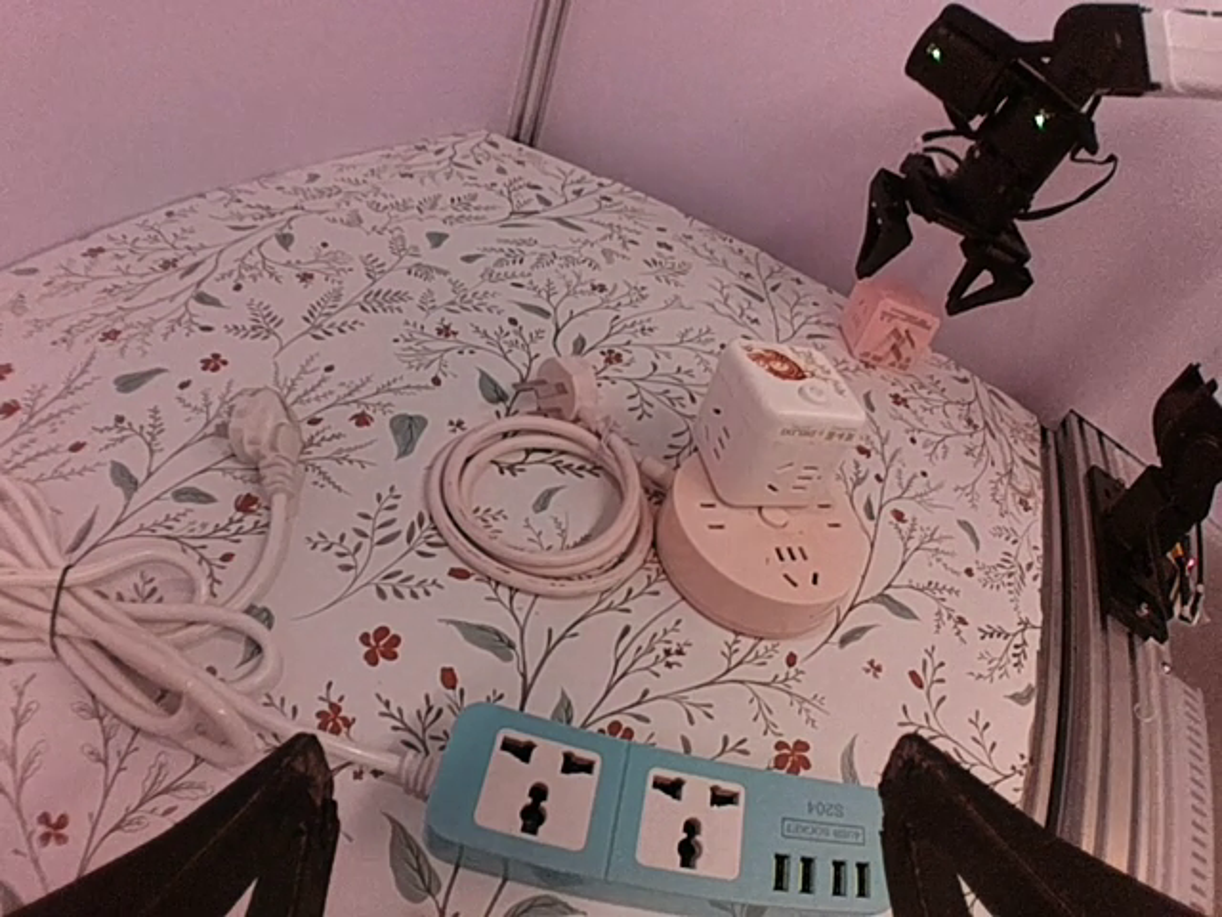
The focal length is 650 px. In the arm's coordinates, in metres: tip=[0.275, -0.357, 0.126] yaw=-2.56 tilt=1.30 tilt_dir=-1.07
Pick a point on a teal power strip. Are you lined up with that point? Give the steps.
Teal power strip: pixel (548, 803)
Spot straight below the gripper: (507, 901)
Offset right in the image ≈ 0.007 m
Offset up in the image ≈ 0.027 m
Image right, in the arm's axes = (cos(yaw), sin(yaw)) = (cos(-2.56), sin(-2.56)) = (-0.836, -0.549)
Image up, in the arm's axes = (-sin(yaw), cos(yaw)) = (0.549, -0.836)
Move = offset right × image right + offset up × image up = 0.007 × (-0.836, -0.549) + 0.027 × (0.549, -0.836) = (0.009, -0.026) m
Target = tip + move = (0.275, -0.357) + (0.009, -0.026) = (0.284, -0.383) m
Length of the move = √(0.009² + (-0.026)²) = 0.028 m
Lined up (within 0.02 m)? 0.028 ≥ 0.02, so no
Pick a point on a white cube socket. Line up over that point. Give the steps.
White cube socket: pixel (778, 421)
Spot straight below the gripper: (507, 901)
Offset right in the image ≈ 0.083 m
Offset up in the image ≈ 0.168 m
Image right, in the arm's axes = (cos(yaw), sin(yaw)) = (cos(-2.56), sin(-2.56)) = (-0.836, -0.549)
Image up, in the arm's axes = (-sin(yaw), cos(yaw)) = (0.549, -0.836)
Move = offset right × image right + offset up × image up = 0.083 × (-0.836, -0.549) + 0.168 × (0.549, -0.836) = (0.023, -0.186) m
Target = tip + move = (0.275, -0.357) + (0.023, -0.186) = (0.298, -0.543) m
Length of the move = √(0.023² + (-0.186)²) = 0.187 m
Lined up before moving (within 0.02 m)? 0.187 ≥ 0.02, so no
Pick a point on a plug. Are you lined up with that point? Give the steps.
Plug: pixel (566, 386)
Spot straight below the gripper: (507, 901)
Offset right in the image ≈ 0.003 m
Offset up in the image ≈ 0.235 m
Image right, in the arm's axes = (cos(yaw), sin(yaw)) = (cos(-2.56), sin(-2.56)) = (-0.836, -0.549)
Image up, in the arm's axes = (-sin(yaw), cos(yaw)) = (0.549, -0.836)
Move = offset right × image right + offset up × image up = 0.003 × (-0.836, -0.549) + 0.235 × (0.549, -0.836) = (0.127, -0.198) m
Target = tip + move = (0.275, -0.357) + (0.127, -0.198) = (0.402, -0.555) m
Length of the move = √(0.127² + (-0.198)²) = 0.235 m
Lined up (within 0.02 m)? 0.235 ≥ 0.02, so no
